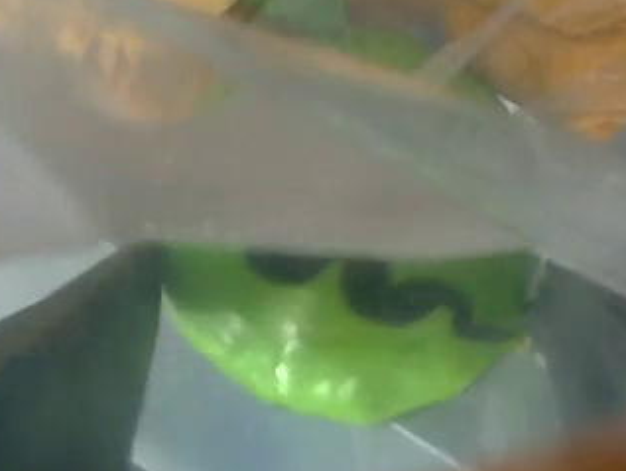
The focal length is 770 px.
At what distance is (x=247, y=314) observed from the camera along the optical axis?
0.398ft

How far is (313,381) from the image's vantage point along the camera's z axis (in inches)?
4.78

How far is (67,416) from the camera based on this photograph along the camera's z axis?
0.333 feet

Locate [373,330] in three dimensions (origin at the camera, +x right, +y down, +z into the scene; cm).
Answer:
(0.9, 1.4, 11.8)

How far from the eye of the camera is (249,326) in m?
0.122

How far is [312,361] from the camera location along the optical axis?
120 mm

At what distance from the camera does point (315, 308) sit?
118 millimetres

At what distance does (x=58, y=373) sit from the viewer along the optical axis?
0.097m

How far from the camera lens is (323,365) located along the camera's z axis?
0.120m

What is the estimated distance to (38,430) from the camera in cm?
9.3
